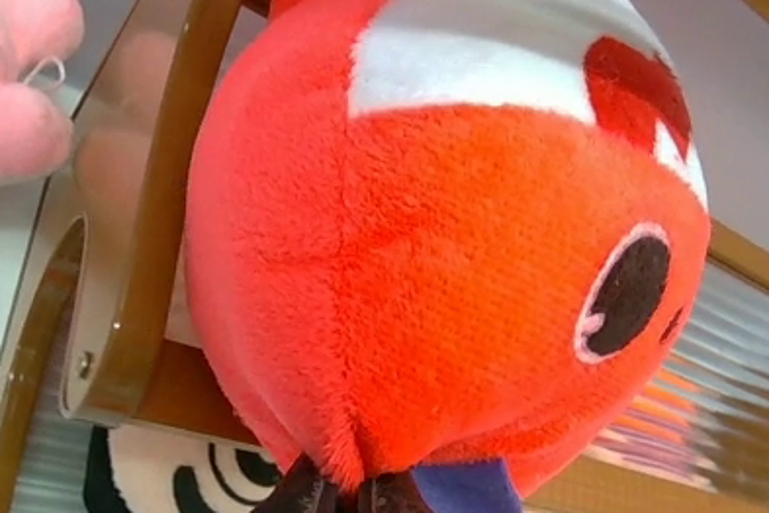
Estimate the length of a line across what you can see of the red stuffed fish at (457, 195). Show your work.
Actual size ~ 8.9 cm
Opposite edges: (212, 100), (695, 289)
Apparent size = sqrt((695 - 212)**2 + (289 - 100)**2) = 519 px
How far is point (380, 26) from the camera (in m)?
0.115
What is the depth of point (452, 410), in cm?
11.8
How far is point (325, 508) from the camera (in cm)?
10.7
